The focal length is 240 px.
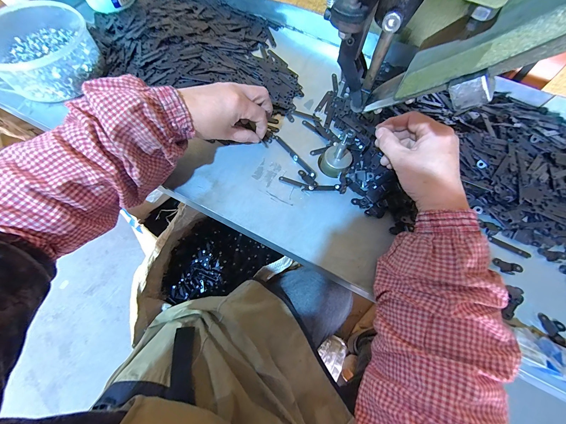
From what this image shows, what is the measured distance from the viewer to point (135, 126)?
0.250m

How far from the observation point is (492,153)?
35.4cm

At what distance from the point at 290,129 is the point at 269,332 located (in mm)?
344

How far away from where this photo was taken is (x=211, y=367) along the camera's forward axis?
38.1 centimetres

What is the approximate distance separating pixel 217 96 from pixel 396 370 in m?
0.361

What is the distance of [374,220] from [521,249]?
0.191m

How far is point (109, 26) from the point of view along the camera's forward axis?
0.455 meters

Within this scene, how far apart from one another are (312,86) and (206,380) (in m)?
0.504

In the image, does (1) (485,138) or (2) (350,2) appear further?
(1) (485,138)

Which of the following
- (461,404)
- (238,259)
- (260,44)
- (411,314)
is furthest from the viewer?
(238,259)

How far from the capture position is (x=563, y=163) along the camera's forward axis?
356 millimetres

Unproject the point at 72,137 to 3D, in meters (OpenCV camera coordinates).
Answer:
(-0.213, -0.076, 0.246)

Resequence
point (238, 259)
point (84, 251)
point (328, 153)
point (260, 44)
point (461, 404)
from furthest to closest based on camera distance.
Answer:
point (84, 251)
point (238, 259)
point (260, 44)
point (328, 153)
point (461, 404)

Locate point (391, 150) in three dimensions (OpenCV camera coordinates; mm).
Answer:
(125, -71, 282)

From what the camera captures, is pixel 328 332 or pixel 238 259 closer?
pixel 328 332

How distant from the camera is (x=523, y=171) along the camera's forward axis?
1.124ft

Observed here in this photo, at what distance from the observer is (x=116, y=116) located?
0.789 feet

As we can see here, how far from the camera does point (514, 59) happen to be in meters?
0.142

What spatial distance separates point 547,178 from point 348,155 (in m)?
0.278

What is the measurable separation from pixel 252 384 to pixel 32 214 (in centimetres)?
36.0

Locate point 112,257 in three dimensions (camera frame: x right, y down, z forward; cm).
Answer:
(-78.2, 20.9, 111.6)

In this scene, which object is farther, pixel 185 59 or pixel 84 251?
pixel 84 251

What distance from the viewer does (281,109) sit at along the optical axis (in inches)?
15.72
